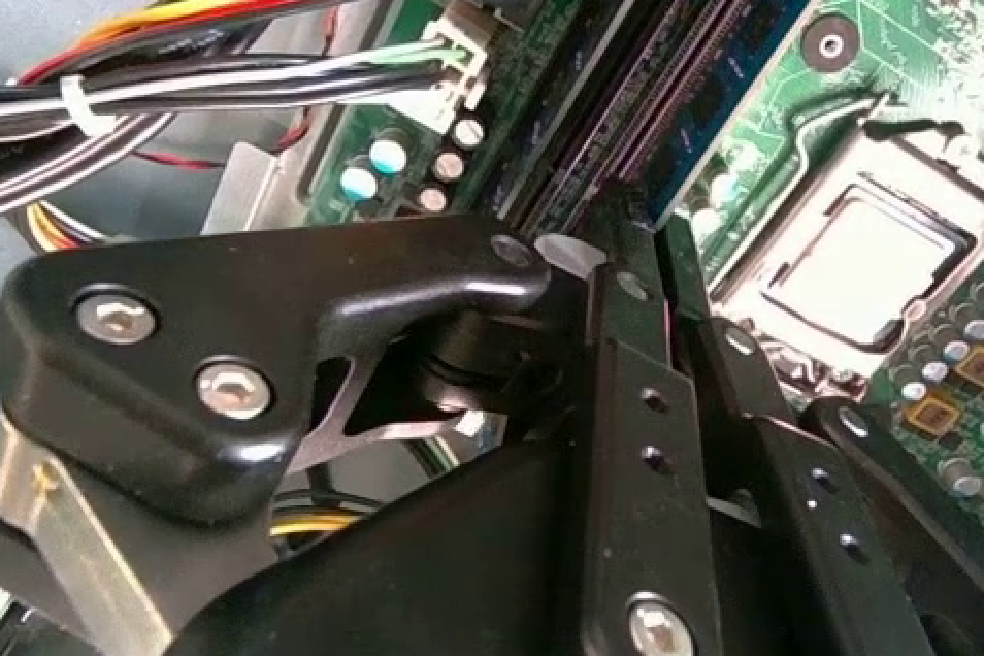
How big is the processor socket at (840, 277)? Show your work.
Real size ~ 5.5 cm
Opposite edges: (782, 342), (942, 164)
Apparent size = sqrt((942 - 782)**2 + (342 - 164)**2) = 239 px
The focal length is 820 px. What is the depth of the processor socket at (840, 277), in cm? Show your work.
Depth = focal length * real size / apparent size = 820 * 5.5 / 239 = 18.9 cm
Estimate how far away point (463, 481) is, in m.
0.084
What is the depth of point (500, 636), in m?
0.068
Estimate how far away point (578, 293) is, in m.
0.128
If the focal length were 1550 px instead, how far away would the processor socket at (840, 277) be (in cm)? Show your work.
Depth = focal length * real size / apparent size = 1550 * 5.5 / 239 = 35.7 cm
